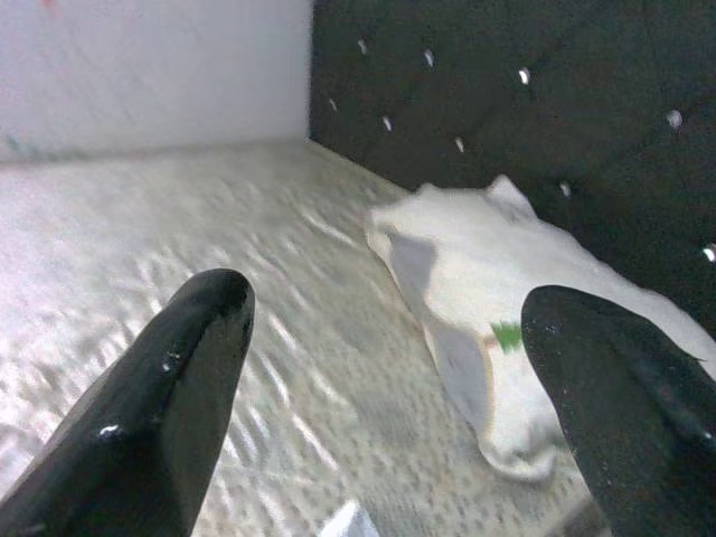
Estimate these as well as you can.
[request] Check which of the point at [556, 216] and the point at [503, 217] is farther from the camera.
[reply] the point at [556, 216]
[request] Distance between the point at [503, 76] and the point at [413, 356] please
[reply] 63.7 cm
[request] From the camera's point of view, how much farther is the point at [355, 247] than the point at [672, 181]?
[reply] 19.5 cm
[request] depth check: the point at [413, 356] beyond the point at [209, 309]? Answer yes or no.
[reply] yes
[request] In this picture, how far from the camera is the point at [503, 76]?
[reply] 94.6 cm
